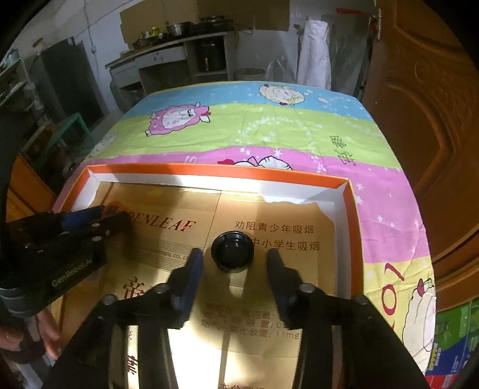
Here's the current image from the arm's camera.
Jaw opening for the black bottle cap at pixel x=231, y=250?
3 cm

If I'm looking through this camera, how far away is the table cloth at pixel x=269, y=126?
24 cm

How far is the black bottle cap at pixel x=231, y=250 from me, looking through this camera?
13 cm

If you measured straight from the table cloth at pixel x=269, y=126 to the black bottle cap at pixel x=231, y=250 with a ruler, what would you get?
19 cm

